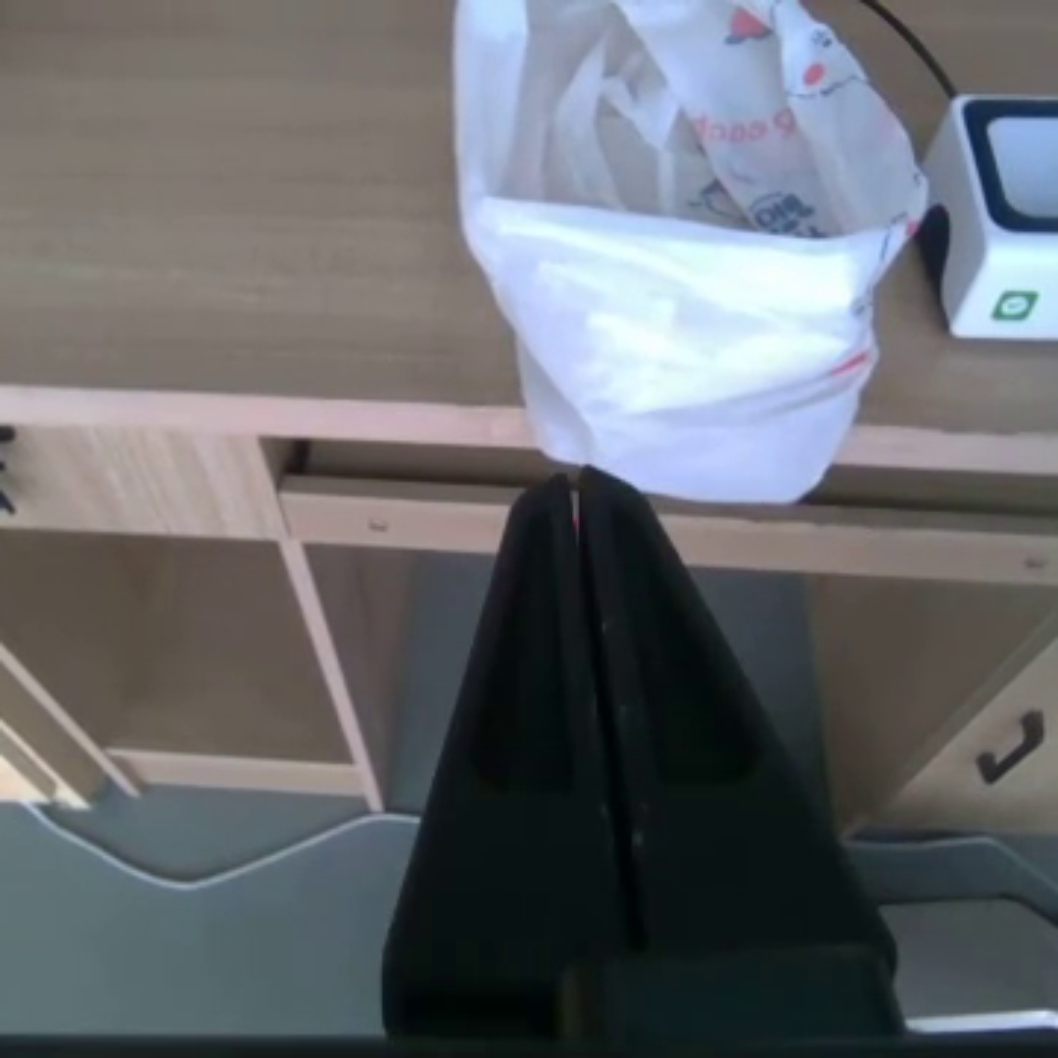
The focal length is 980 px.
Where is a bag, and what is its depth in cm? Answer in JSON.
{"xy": [695, 280], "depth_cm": 37.3}
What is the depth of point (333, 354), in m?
0.485
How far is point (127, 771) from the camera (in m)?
1.048
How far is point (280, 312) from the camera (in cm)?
50.1
